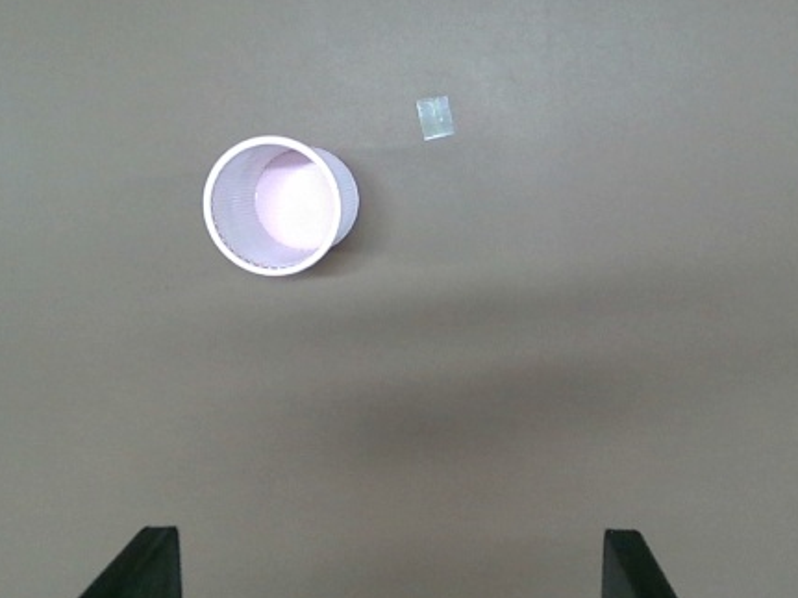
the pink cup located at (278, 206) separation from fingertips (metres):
0.427
